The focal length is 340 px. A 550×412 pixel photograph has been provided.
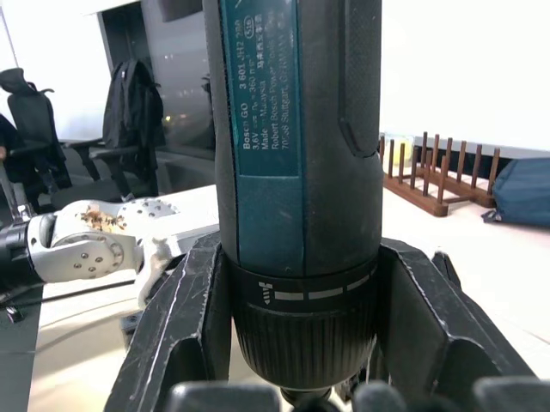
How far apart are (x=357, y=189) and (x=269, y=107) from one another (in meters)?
0.023

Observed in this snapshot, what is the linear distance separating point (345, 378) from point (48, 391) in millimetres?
298

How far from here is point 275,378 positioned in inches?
3.25

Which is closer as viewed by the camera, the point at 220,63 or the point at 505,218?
the point at 220,63

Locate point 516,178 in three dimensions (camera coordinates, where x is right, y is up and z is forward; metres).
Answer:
(0.382, 0.041, 0.529)

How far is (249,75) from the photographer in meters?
0.062

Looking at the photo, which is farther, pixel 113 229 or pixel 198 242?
pixel 113 229

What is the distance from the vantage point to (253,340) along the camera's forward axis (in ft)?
0.264

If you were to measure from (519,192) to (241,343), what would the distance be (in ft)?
1.777

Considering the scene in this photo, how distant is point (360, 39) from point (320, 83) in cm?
1.1

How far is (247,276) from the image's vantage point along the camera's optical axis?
73 millimetres

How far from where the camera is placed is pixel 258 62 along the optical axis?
61mm

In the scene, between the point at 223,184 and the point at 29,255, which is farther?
the point at 29,255

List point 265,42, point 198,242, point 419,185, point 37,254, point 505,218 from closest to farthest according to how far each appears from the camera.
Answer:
point 265,42 → point 198,242 → point 37,254 → point 505,218 → point 419,185

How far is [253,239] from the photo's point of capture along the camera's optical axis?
0.070 m

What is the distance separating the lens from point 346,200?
0.066m

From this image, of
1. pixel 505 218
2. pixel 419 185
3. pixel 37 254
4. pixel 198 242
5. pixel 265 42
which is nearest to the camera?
pixel 265 42

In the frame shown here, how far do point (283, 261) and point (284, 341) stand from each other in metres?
0.020

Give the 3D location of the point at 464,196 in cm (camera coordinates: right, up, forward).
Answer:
(33.5, 1.3, 59.7)

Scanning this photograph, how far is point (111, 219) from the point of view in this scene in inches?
12.02

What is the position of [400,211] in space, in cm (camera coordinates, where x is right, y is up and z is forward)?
(21.4, -1.2, 57.9)

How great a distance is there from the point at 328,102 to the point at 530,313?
374mm

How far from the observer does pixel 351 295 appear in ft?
0.241
